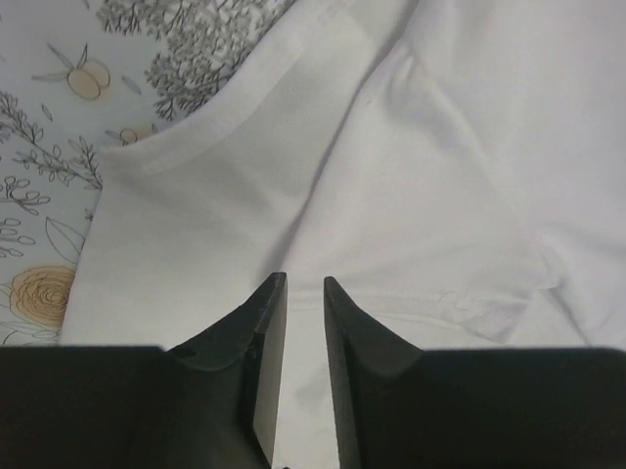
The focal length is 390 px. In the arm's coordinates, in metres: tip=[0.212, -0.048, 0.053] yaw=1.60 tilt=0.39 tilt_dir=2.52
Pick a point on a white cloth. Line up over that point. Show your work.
White cloth: at (379, 168)
Going straight down, the gripper lands at: (280, 226)
Error right in the picture ≈ 0.048 m
Error up in the picture ≈ 0.026 m
Picture right, in the arm's axes = (cos(yaw), sin(yaw)) = (cos(1.60), sin(1.60)) = (-0.029, 1.000)
Picture up, in the arm's axes = (-sin(yaw), cos(yaw)) = (-1.000, -0.029)
Move = error right × picture right + error up × picture up = 0.048 × (-0.029, 1.000) + 0.026 × (-1.000, -0.029) = (-0.027, 0.047) m
Target = tip + move = (0.212, -0.048) + (-0.027, 0.047) = (0.185, -0.001) m
Distance to move = √((-0.027)² + 0.047²) = 0.054 m
Lined up before moving (within 0.02 m)? 0.054 ≥ 0.02, so no
